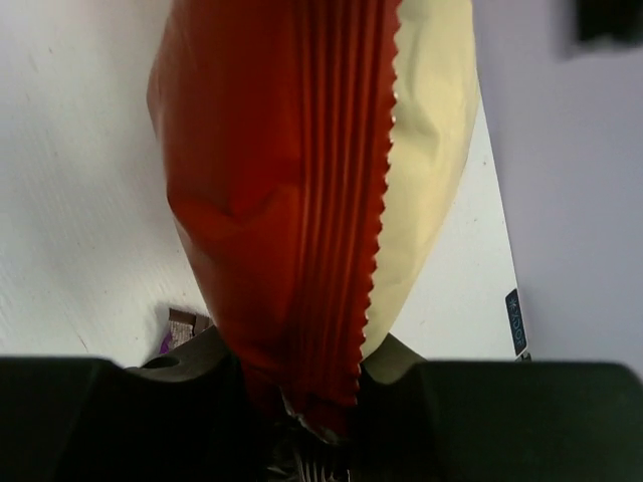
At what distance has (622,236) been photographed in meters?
0.48

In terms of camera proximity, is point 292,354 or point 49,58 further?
point 49,58

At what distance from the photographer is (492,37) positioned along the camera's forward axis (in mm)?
504

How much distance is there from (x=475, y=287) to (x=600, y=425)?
22.23 inches

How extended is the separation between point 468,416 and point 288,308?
0.04 meters

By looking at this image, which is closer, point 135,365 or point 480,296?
point 135,365

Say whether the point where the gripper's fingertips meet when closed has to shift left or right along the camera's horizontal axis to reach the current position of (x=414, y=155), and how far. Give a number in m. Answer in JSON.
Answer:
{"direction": "right", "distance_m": 0.022}

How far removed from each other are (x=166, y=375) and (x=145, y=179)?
28.3 centimetres

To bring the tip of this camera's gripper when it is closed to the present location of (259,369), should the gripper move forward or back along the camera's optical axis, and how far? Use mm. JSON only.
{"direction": "back", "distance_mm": 73}

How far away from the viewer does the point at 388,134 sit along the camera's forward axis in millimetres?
60

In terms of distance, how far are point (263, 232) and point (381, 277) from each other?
0.077 ft

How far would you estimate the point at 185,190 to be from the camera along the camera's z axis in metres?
0.07

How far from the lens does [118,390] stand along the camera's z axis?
0.04 meters

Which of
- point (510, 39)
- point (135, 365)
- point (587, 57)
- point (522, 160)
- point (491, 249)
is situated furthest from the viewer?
point (491, 249)

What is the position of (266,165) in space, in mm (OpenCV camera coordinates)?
(-9, -13, 62)

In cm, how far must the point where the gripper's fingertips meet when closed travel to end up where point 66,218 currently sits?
22.6

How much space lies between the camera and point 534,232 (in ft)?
1.86

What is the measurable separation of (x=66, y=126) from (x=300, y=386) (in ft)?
0.97

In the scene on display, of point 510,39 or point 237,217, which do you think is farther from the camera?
point 510,39

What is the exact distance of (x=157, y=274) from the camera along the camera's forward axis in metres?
0.32

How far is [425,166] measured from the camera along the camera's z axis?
70mm

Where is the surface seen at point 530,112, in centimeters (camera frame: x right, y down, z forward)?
(27.1, -17.4, 50.6)

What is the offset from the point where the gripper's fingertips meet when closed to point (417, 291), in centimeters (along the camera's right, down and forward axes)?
(12.6, 3.9, 34.2)

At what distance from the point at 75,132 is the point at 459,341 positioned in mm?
503

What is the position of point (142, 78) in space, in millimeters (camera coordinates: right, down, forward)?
(-140, -131, 305)

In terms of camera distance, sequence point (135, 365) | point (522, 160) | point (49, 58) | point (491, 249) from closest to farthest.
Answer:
point (49, 58) < point (135, 365) < point (522, 160) < point (491, 249)

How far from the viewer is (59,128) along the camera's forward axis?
27.7cm
